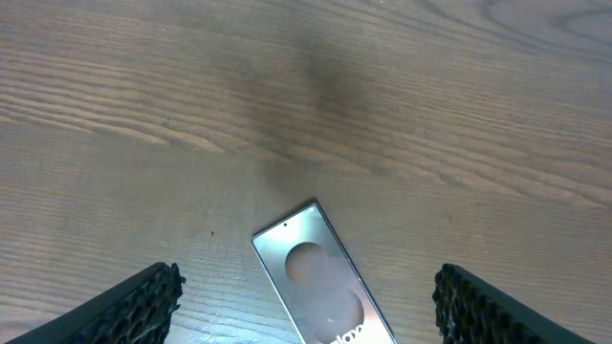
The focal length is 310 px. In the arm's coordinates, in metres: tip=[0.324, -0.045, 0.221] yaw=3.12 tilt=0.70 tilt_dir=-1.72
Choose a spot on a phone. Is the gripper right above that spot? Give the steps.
Phone: at (337, 316)
Going straight down, the gripper lands at: (281, 258)
Offset right in the image ≈ 0.057 m
Offset up in the image ≈ -0.056 m
Image right, in the arm's axes = (cos(yaw), sin(yaw)) = (cos(3.12), sin(3.12)) = (-1.000, 0.022)
Image up, in the arm's axes = (-sin(yaw), cos(yaw)) = (-0.022, -1.000)
Move = offset right × image right + offset up × image up = 0.057 × (-1.000, 0.022) + (-0.056) × (-0.022, -1.000) = (-0.056, 0.057) m
Target = tip + move = (0.324, -0.045) + (-0.056, 0.057) = (0.268, 0.012) m
Distance to move = √((-0.056)² + 0.057²) = 0.080 m
Lined up (within 0.02 m)? 0.080 ≥ 0.02, so no
